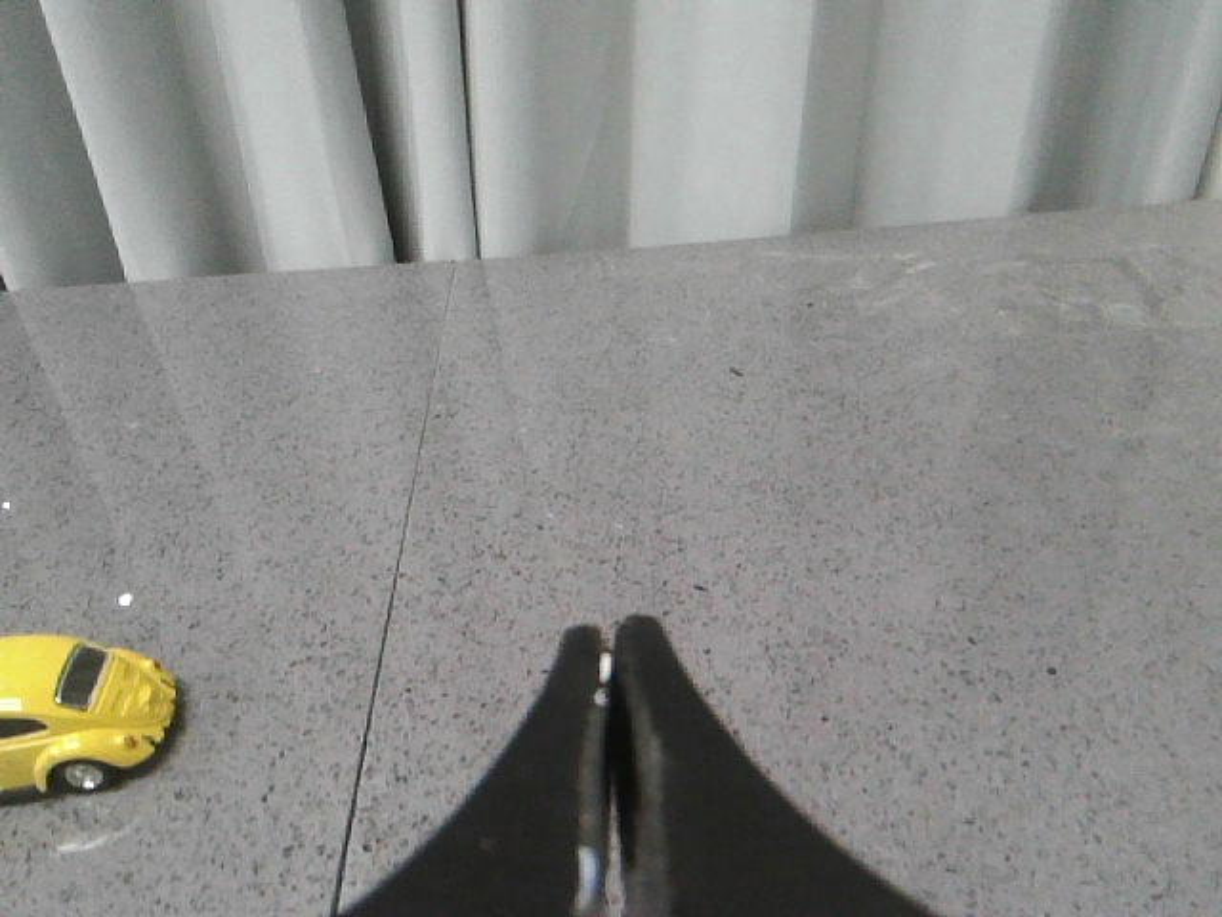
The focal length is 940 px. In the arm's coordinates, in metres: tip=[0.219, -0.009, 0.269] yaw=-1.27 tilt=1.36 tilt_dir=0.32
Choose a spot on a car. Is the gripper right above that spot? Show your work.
Car: at (86, 707)
Going straight down, the gripper lands: below the picture
Error right in the picture ≈ -0.185 m
Error up in the picture ≈ 0.126 m
Picture right, in the arm's axes = (cos(yaw), sin(yaw)) = (cos(-1.27), sin(-1.27)) = (0.296, -0.955)
Picture up, in the arm's axes = (-sin(yaw), cos(yaw)) = (0.955, 0.296)
Move = error right * picture right + error up * picture up = -0.185 * (0.296, -0.955) + 0.126 * (0.955, 0.296) = (0.066, 0.214) m
Goal = tip + move = (0.219, -0.009) + (0.066, 0.214) = (0.285, 0.205) m
Distance to move = sqrt(0.066^2 + 0.214^2) = 0.224 m
Lined up (within 0.02 m)? 0.224 >= 0.02, so no
